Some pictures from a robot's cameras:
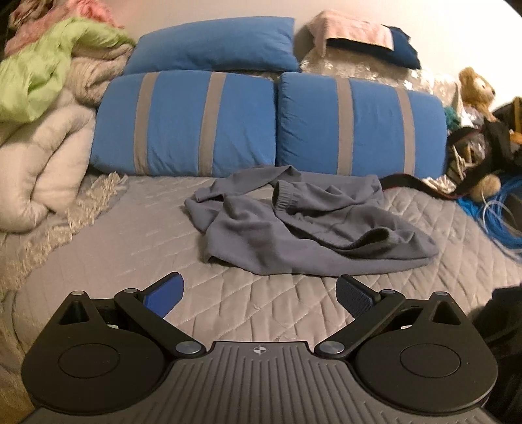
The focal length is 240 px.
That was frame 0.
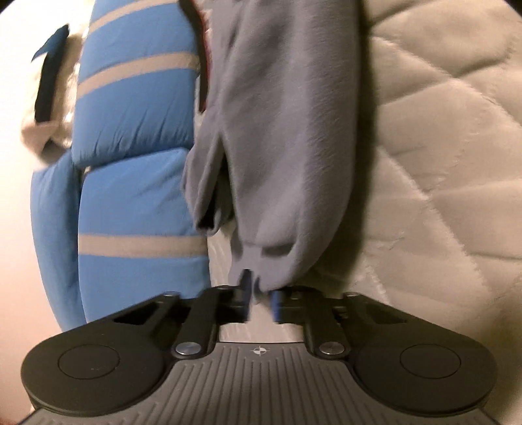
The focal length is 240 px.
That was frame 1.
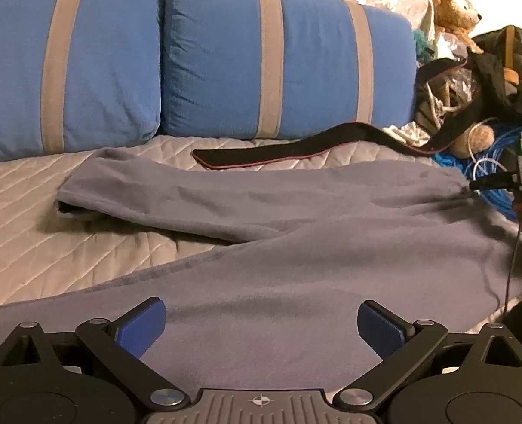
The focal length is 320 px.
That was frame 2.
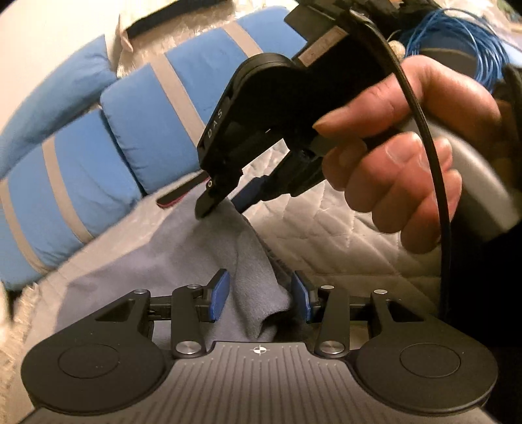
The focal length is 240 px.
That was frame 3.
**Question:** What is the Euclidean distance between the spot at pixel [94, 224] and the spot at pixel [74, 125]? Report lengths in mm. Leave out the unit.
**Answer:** 264

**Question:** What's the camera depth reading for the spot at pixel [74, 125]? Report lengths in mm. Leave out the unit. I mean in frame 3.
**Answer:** 449

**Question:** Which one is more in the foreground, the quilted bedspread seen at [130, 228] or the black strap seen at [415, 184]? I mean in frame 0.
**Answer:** quilted bedspread

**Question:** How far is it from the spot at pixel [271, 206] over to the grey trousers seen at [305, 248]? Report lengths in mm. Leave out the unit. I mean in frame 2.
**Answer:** 109

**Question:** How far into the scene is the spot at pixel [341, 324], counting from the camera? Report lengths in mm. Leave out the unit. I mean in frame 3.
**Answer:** 71

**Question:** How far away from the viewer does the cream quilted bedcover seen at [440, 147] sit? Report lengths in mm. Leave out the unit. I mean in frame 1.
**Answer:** 59

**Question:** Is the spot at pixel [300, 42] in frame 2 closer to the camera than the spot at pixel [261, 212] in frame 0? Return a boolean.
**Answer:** False

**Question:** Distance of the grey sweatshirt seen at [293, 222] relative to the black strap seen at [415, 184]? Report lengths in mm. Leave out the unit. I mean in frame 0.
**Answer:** 428

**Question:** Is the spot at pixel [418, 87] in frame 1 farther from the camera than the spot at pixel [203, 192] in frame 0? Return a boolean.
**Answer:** False

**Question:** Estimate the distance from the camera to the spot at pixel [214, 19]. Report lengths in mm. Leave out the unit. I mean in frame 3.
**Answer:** 532

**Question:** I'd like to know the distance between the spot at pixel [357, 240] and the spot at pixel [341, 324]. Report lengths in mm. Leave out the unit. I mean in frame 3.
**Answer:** 125

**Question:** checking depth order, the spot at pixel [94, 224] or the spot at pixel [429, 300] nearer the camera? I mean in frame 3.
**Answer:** spot at pixel [429, 300]

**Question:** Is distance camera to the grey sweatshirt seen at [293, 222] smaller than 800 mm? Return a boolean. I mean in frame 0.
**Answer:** True

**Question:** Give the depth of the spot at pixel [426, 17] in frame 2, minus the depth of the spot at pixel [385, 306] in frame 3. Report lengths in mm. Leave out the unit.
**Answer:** 602

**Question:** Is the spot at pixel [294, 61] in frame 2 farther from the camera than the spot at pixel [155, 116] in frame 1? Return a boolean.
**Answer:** True

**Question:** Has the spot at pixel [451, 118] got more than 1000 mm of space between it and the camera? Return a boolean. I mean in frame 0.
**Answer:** False

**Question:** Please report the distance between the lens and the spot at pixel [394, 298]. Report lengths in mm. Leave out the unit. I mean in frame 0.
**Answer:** 83

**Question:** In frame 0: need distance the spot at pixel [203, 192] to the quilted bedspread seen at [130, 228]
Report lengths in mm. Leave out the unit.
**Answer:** 184

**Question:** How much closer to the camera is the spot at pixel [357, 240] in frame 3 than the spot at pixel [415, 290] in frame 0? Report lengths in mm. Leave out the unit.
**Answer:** 106

